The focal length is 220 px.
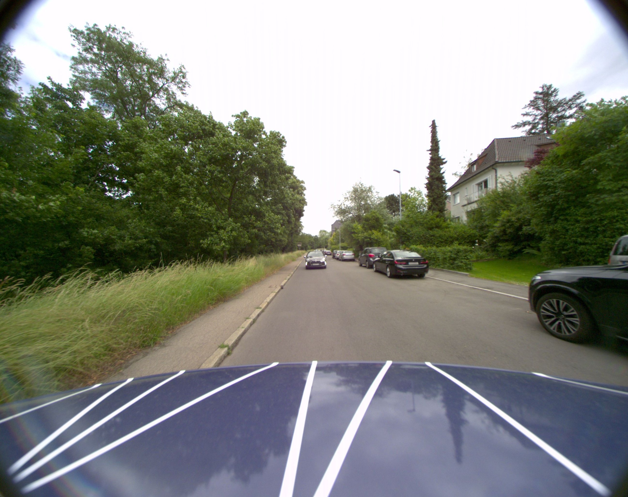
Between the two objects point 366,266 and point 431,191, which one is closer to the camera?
point 366,266

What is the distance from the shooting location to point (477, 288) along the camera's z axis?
823 centimetres

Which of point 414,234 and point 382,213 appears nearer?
point 414,234

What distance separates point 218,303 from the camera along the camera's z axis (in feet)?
20.7

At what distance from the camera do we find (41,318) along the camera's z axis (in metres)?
3.26

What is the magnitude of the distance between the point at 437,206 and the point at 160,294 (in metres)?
29.7

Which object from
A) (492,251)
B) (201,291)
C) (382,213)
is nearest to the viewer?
(201,291)

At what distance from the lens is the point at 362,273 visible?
564 inches

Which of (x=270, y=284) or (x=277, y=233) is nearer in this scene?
(x=270, y=284)

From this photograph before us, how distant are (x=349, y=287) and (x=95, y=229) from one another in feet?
40.8

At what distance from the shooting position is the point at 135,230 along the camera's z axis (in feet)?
38.0

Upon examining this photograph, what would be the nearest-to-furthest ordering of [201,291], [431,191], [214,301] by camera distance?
[201,291], [214,301], [431,191]

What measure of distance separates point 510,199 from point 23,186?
2362cm

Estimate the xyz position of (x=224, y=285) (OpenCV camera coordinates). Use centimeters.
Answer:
(-277, 106, 671)

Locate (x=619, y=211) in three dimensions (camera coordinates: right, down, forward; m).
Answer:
(10.00, -1.30, 7.25)

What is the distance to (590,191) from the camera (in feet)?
26.7

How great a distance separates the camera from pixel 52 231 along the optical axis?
926 centimetres

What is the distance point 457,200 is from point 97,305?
3409 cm

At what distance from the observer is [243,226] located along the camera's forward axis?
14895mm

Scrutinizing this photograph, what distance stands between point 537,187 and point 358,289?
8587 millimetres

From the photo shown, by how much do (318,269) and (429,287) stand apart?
9.64 metres

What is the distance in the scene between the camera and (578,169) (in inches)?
340

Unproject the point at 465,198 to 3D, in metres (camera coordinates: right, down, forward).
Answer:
(17.03, -5.92, 24.94)
